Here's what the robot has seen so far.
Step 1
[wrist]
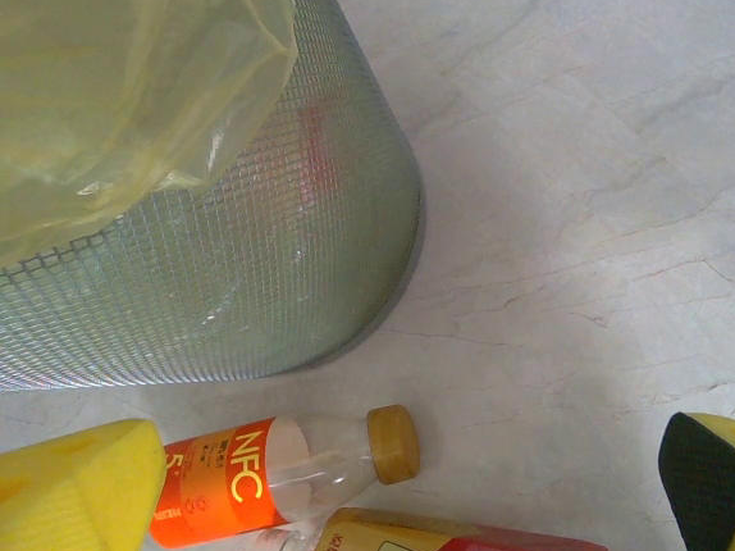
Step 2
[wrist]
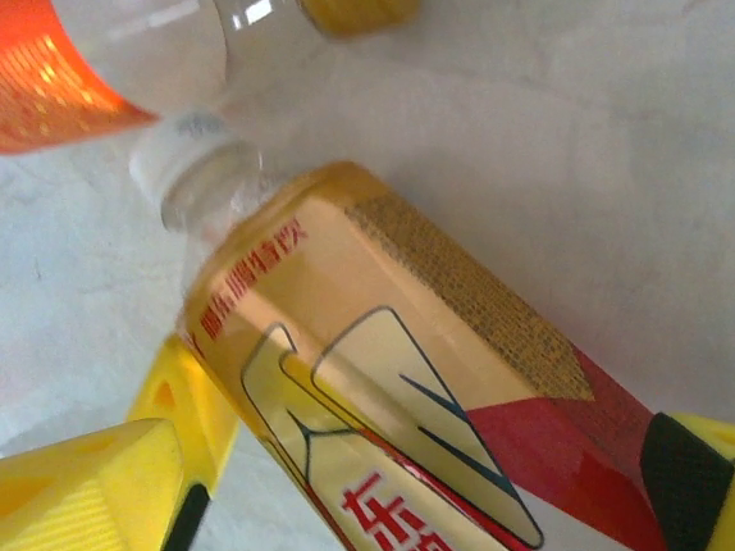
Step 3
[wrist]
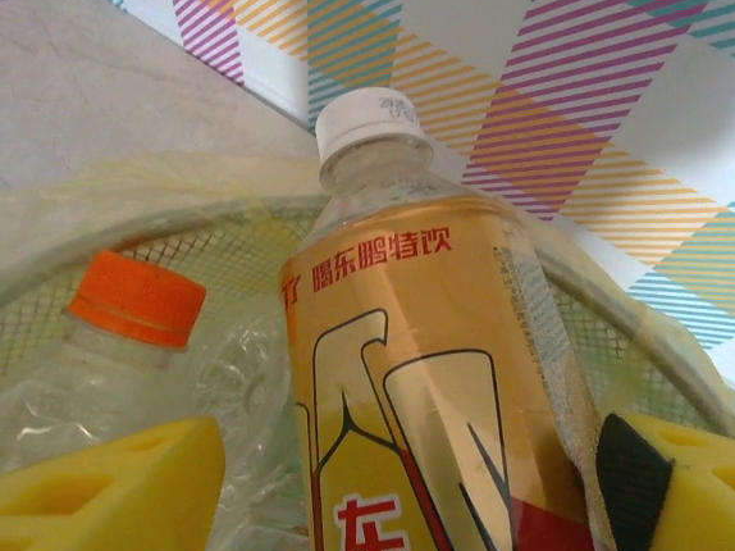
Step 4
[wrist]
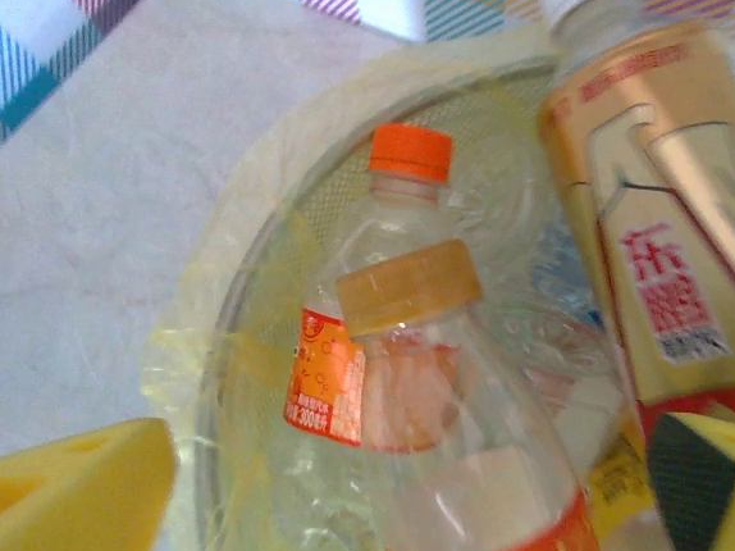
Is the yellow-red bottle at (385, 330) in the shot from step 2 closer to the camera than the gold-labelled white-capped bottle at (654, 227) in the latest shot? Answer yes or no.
Yes
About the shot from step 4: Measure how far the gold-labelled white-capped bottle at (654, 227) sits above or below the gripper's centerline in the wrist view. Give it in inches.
up by 0.7
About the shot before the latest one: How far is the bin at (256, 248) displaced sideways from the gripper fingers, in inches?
left by 1.9
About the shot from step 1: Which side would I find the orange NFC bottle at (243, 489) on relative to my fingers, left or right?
left
